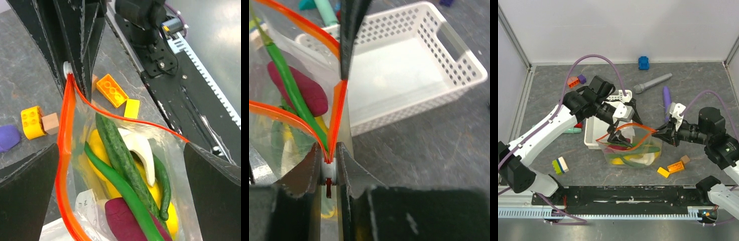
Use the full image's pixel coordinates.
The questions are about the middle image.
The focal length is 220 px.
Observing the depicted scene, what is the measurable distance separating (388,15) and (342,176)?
436mm

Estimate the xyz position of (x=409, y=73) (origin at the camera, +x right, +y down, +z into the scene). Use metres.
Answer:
(0.083, -0.100, 0.490)

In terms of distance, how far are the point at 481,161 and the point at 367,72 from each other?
10.84 inches

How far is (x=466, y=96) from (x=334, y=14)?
34.4 cm

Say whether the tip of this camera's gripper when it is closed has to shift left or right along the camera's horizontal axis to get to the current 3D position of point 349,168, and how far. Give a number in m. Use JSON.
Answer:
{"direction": "right", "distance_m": 0.018}

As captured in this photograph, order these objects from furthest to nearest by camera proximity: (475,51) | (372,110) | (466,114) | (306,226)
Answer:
(475,51) → (466,114) → (372,110) → (306,226)

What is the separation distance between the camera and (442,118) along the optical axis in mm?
459

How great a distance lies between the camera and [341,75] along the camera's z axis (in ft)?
0.47

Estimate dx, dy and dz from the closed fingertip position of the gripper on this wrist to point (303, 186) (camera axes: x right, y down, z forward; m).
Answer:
(0.005, 0.006, -0.073)

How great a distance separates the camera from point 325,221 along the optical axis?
346 mm

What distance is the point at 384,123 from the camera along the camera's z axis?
0.41m

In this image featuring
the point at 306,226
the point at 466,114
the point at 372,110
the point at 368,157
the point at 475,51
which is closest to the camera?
the point at 306,226

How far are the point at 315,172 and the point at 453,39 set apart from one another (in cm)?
43.1

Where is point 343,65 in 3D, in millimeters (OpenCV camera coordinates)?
(-17, -35, 139)

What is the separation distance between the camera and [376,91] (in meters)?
0.46

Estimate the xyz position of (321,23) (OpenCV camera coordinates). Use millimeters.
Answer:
(-117, -239, 521)

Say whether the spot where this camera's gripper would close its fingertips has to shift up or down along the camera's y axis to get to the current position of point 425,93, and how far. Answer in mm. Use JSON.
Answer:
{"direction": "up", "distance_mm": 74}

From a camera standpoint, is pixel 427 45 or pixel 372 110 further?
pixel 427 45

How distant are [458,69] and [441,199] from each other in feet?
1.51

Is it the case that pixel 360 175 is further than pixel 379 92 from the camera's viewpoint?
No

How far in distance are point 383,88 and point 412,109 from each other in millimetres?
97

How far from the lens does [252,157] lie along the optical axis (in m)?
0.37

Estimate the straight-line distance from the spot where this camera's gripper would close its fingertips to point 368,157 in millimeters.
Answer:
263

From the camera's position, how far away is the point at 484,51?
0.55 metres

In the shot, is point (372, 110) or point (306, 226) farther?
point (372, 110)

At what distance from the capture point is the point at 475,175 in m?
0.42

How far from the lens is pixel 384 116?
1.174 ft
